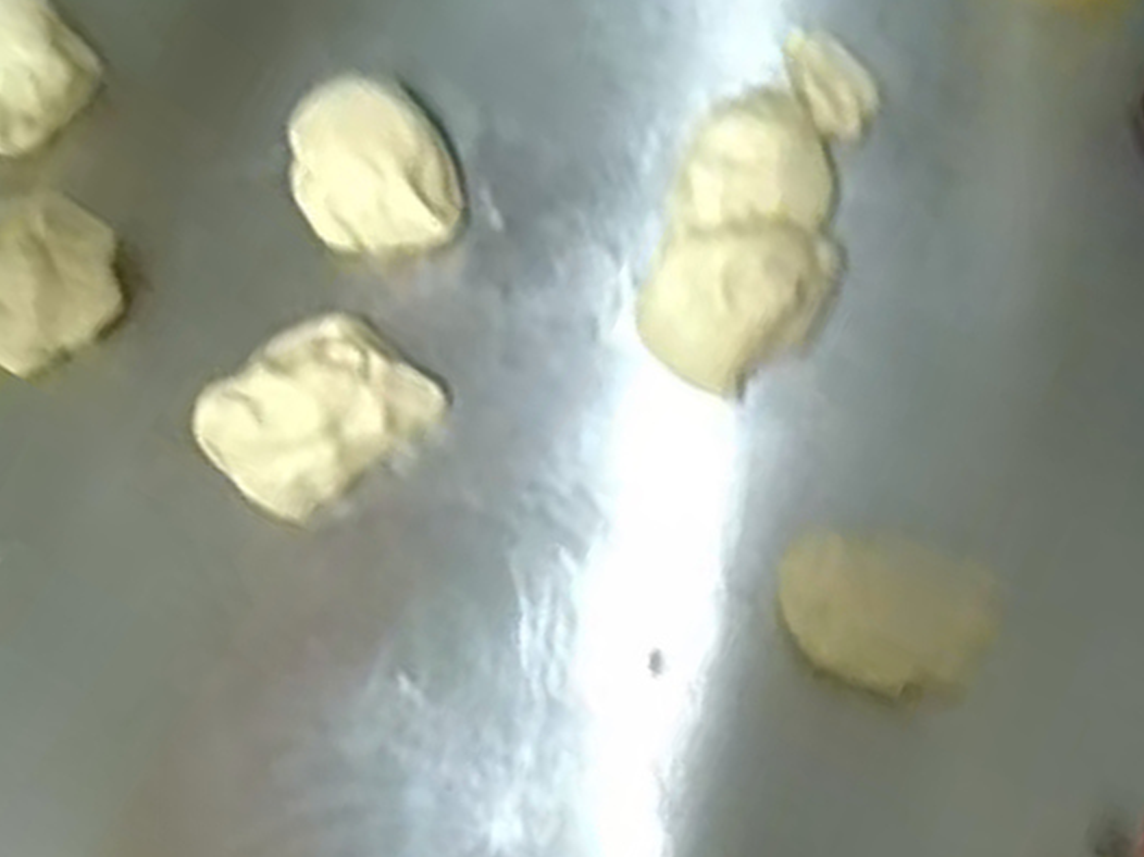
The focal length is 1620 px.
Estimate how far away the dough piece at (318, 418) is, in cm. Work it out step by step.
Endpoints: (226, 479), (397, 351)
True size: about 7.2 cm
Apparent size = sqrt((397 - 226)^2 + (479 - 351)^2) = 214 px
Distance from the camera = focal length * true size / apparent size = 1620 * 7.2 / 214 = 54.5 cm
